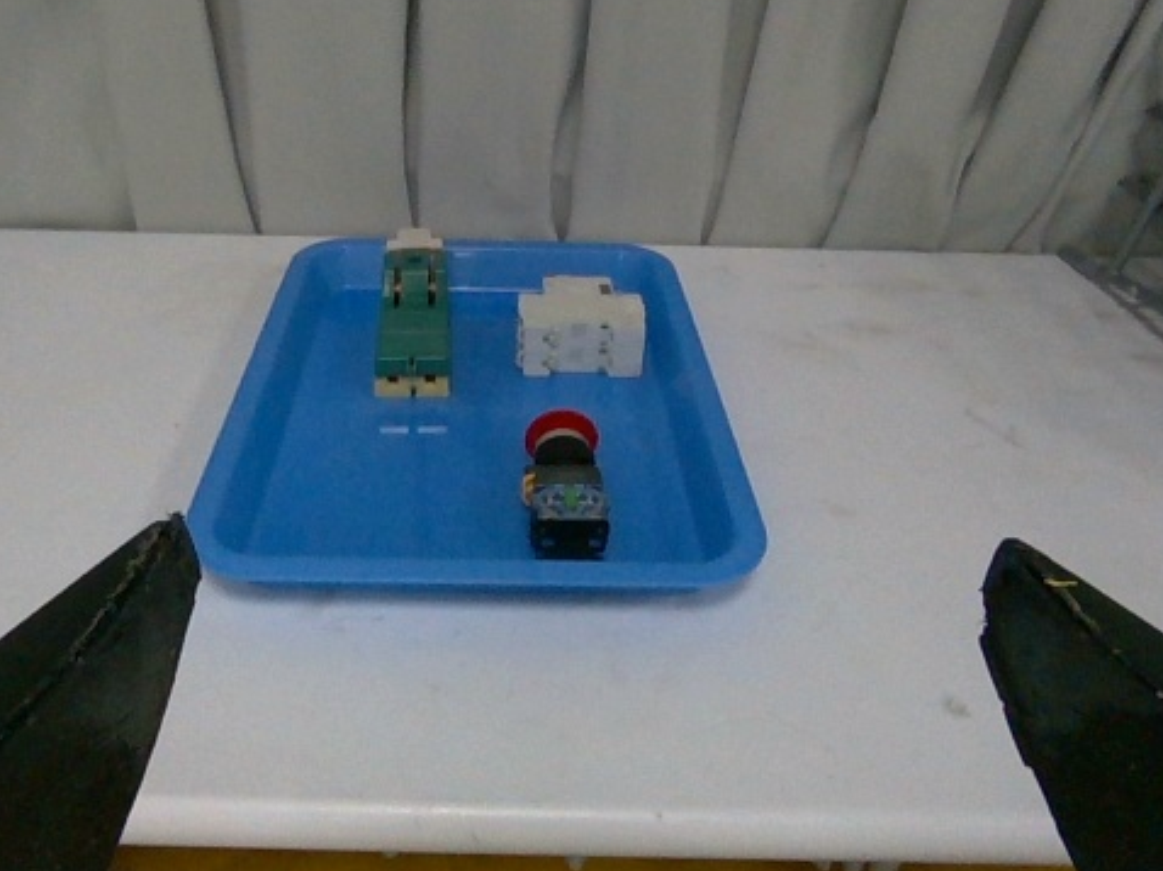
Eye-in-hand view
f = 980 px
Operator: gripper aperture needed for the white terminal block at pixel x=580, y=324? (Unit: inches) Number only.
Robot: 3
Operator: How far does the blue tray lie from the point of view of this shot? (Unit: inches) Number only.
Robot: 20
